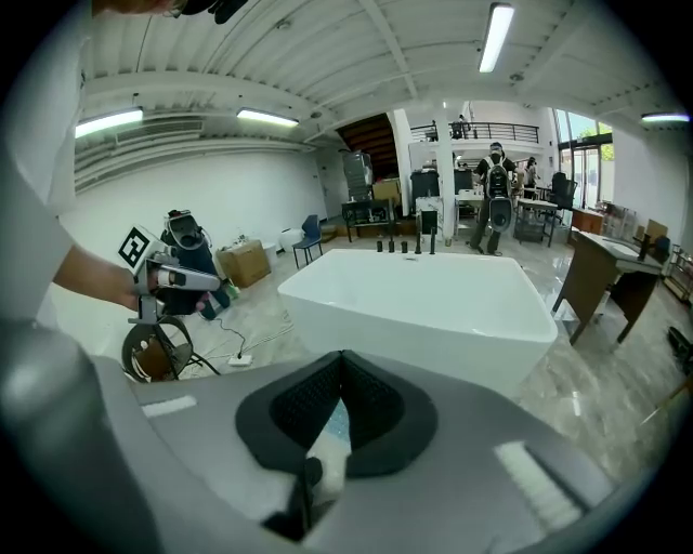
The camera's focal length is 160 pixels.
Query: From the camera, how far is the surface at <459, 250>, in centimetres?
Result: roughly 230.3 cm
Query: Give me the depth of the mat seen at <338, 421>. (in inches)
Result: roughly 29.6 in
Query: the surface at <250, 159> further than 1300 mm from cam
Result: yes
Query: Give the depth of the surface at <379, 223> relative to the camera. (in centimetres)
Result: roughly 336.5 cm
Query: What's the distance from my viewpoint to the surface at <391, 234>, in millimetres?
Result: roughly 3178 mm
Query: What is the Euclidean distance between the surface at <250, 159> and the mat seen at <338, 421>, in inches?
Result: roughly 182.7 in
